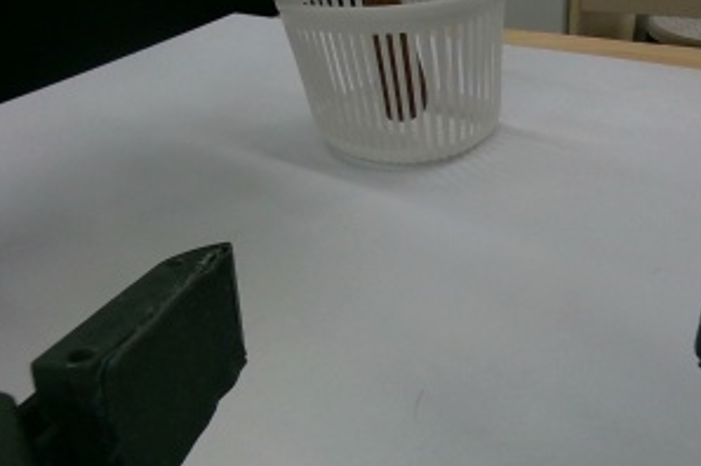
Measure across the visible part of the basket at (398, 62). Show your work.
Actual size: about 11.7 cm
Edge pixels: (301, 74), (500, 49)
Size in the image = sqrt((500 - 301)^2 + (74 - 49)^2) = 201 px
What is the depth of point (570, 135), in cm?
32.1
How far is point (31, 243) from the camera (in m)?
0.294
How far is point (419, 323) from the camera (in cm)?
21.3
